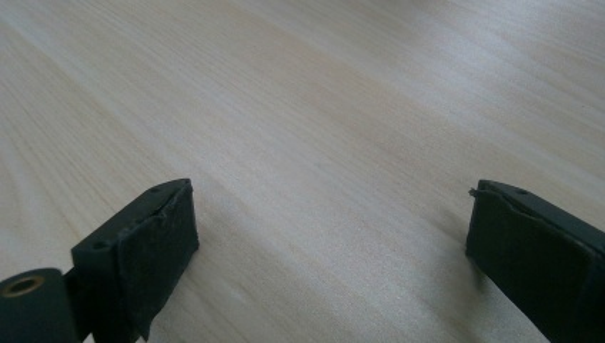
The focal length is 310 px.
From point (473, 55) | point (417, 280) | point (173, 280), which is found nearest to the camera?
point (173, 280)

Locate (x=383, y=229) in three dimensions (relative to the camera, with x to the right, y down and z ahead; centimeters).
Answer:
(2.7, 1.9, 10.3)

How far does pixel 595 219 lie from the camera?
0.341 ft

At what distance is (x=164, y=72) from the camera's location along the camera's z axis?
13.5 centimetres

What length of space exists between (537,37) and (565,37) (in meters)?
0.01

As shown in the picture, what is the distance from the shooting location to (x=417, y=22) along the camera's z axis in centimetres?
15.1

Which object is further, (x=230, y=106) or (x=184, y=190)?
(x=230, y=106)

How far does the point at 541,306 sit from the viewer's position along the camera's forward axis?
2.47 inches

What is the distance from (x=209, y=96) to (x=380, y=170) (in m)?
0.07

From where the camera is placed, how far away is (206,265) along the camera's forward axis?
9.7cm

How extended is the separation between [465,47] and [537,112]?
4.2 centimetres

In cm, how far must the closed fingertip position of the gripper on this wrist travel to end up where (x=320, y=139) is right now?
2.0

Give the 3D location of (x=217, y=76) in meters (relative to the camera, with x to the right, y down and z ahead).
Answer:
(-0.036, -0.041, 0.134)

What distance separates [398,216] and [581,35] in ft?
0.44

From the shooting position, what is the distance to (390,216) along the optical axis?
105 millimetres

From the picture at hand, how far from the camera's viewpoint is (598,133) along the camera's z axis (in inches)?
4.72

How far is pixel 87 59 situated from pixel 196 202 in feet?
0.30

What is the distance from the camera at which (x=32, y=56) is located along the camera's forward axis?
5.49 inches

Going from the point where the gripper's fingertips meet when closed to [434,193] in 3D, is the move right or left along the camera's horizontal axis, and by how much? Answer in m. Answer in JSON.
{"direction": "right", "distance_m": 0.038}

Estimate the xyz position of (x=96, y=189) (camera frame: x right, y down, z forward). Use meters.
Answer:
(-0.073, 0.006, 0.109)

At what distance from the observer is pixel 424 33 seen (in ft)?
0.48

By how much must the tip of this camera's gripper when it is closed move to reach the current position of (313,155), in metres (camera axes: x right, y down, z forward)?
(-0.005, -0.013, 0.003)

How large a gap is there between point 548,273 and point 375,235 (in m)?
0.05

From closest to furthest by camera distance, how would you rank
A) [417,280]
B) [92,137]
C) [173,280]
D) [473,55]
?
1. [173,280]
2. [417,280]
3. [92,137]
4. [473,55]

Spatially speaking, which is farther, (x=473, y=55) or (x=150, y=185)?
(x=473, y=55)

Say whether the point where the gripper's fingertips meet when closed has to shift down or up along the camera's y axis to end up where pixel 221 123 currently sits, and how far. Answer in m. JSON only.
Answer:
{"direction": "up", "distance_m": 0.025}

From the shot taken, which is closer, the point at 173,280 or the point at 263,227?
the point at 173,280
